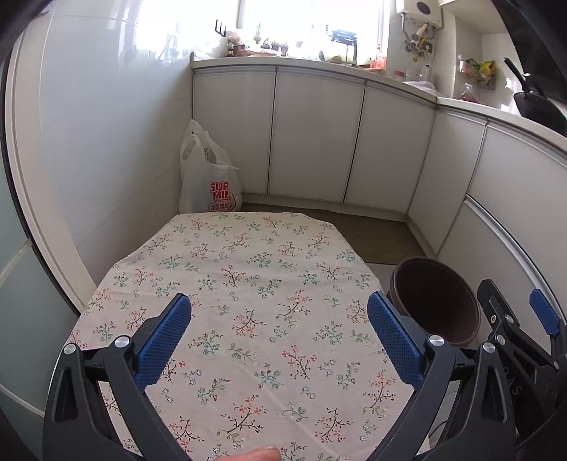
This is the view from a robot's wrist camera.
Operator: Does the point at <178, 112> appear closer to the camera than the point at <106, 334> in this picture? Return a boolean.
Robot: false
Operator: In this picture, how far from the camera is the point at <296, 143> in meters? Round it. Reply in plain English.
Robot: From the viewpoint of this photo, the point at <296, 143> is 0.97 meters away.
Operator: Give the depth of the point at <294, 203> relative to the camera. Give it in meters. Round it. Reply in plain English.
Robot: The camera depth at the point at <294, 203> is 1.16 meters.
Operator: The point at <289, 411> nearer to the lens than the point at <113, 272>? Return a boolean.
Robot: true
Operator: In this picture, how far from the camera is the point at <209, 300> in meters? Round it. Reply in plain English.
Robot: The point at <209, 300> is at a depth of 0.38 meters.
Operator: Based on this photo, what's the distance between the point at <296, 143> and the point at <113, 272> in meters? Round it. Reply in plain English.
Robot: Measured in 3D, the distance from the point at <296, 143> to the point at <113, 272> is 0.90 meters.
Operator: Length of the straight line joining the point at <294, 203> and the point at <178, 112> in meters? Round it. Reply in plain English.
Robot: Going straight from the point at <294, 203> to the point at <178, 112> covers 0.75 meters.
